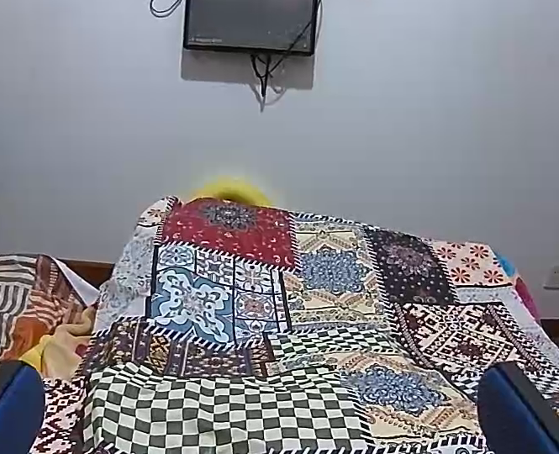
Along the camera's viewing axis, the point at (380, 441) is 42 cm out.
Measured point to point, the point at (454, 124) and the point at (380, 441) are 143 cm apart.
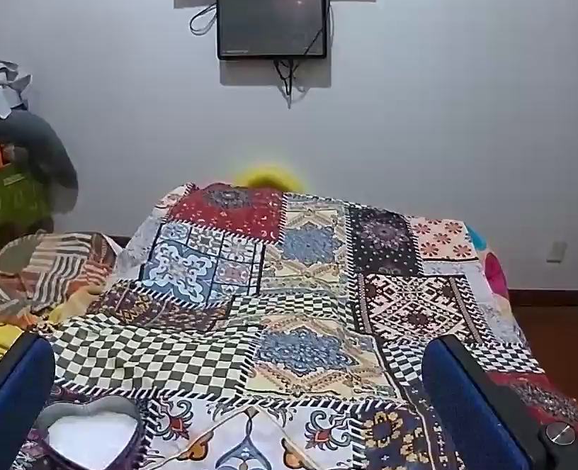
Along the camera's viewing axis, the point at (97, 73) is 161 cm out.
Measured point to point, the point at (96, 227) and the point at (496, 327) are 173 cm apart.
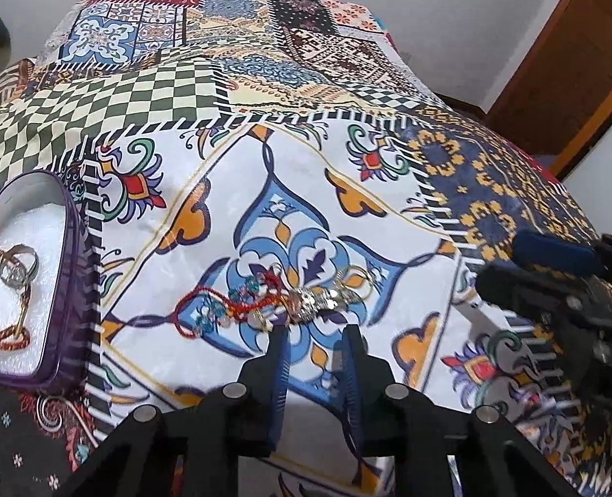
Along the camera's viewing axis, the point at (130, 403) is 9 cm out.
Measured point to point, the point at (515, 90) and the point at (563, 337) are 221 cm apart.
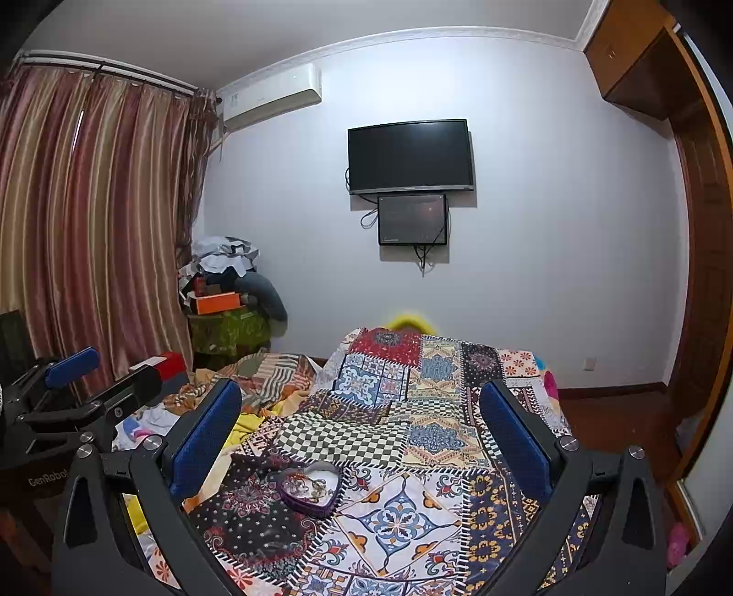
Along the camera's viewing axis, the point at (163, 142) is 153 cm out.
Measured point to point, the point at (145, 233) and the point at (163, 142) are 75 cm apart.
